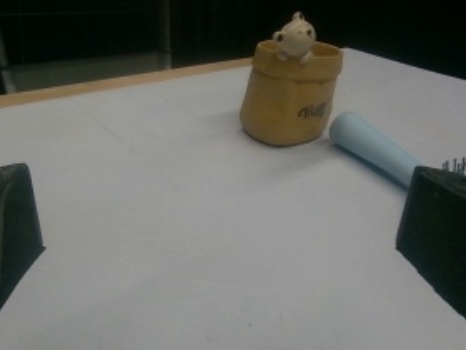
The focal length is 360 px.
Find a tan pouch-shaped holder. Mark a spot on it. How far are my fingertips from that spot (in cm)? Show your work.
Where the fingertips would meet: at (217, 184), depth ≈ 10.8 cm
Tan pouch-shaped holder: at (293, 94), depth ≈ 43.0 cm
Ahead = object depth - fingertip depth = 43.0 - 10.8 = 32.2 cm
Right of the fingertips ≈ 10.5 cm
Down from the fingertips ≈ -12.2 cm
Distance = √(ahead² + right² + down²) = √(32.2² + 10.5² + (-12.2)²) = 36.0 cm
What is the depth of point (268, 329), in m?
0.24
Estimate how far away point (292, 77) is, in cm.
42.0
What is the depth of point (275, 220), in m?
0.34
